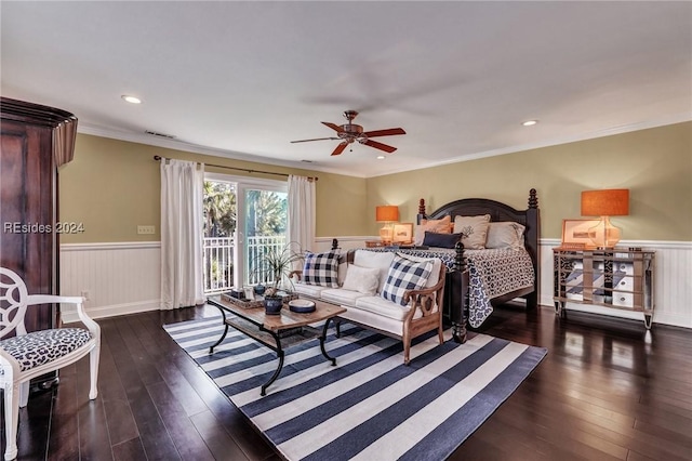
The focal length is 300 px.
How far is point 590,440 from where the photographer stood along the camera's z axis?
174 cm

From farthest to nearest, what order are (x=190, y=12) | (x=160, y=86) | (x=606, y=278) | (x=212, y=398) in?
(x=606, y=278)
(x=160, y=86)
(x=212, y=398)
(x=190, y=12)

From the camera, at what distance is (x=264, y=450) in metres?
1.67

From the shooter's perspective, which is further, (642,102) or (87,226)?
(87,226)

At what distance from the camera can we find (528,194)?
4852mm

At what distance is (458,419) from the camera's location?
6.31 feet

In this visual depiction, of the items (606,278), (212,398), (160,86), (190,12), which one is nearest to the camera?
(190,12)

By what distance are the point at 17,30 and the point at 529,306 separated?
605cm

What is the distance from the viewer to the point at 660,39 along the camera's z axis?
2.11 m

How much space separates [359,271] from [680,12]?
310 cm

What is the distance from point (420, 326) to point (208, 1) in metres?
2.88

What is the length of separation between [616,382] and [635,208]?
2.69 meters

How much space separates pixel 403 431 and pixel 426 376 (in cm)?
74

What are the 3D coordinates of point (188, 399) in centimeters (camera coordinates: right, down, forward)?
(-112, 121, 217)

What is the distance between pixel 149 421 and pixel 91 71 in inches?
109

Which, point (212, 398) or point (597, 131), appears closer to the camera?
point (212, 398)

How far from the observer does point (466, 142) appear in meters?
4.70

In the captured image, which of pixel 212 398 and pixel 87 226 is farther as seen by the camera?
pixel 87 226

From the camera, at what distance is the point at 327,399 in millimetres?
2135

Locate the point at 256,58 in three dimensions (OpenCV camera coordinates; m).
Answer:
(-0.69, -1.32, 2.36)

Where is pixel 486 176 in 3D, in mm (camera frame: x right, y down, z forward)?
(2447, -936, 5328)

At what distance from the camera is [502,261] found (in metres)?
3.93

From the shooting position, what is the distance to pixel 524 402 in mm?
2129
